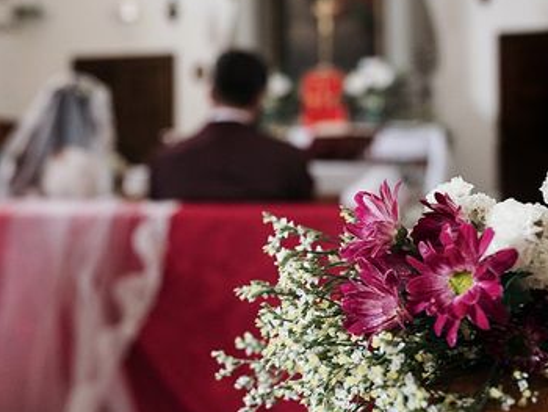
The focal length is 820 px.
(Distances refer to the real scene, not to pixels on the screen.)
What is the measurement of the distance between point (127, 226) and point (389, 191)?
1566mm

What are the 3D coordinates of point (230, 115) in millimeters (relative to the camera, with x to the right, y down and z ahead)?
(-152, -320, 2866)

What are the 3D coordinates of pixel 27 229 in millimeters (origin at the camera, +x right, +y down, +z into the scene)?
(-738, 71, 2417)

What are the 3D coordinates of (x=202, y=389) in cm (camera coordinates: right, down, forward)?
(-20, 50, 228)

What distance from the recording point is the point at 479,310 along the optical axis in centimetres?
78

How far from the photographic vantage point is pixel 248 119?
2.90 meters

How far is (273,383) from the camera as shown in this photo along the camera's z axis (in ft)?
3.09

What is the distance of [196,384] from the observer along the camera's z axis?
2295 millimetres

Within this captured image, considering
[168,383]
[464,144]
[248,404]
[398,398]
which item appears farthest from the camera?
[464,144]

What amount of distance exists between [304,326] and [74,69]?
26.8 feet

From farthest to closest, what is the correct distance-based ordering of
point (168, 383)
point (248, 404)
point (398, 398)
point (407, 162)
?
1. point (407, 162)
2. point (168, 383)
3. point (248, 404)
4. point (398, 398)

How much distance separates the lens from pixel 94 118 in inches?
169

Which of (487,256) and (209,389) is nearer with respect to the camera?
(487,256)

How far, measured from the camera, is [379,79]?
7.14 meters

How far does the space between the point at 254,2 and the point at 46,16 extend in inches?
96.2

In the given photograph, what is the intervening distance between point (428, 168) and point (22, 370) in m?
4.63

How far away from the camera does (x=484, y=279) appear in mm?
797

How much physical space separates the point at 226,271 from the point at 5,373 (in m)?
0.75

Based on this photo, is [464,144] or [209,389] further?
[464,144]

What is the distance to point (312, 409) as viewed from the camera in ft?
2.87

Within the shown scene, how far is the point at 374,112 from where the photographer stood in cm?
734

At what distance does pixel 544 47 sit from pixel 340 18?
1.90 meters

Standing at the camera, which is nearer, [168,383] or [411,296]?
[411,296]
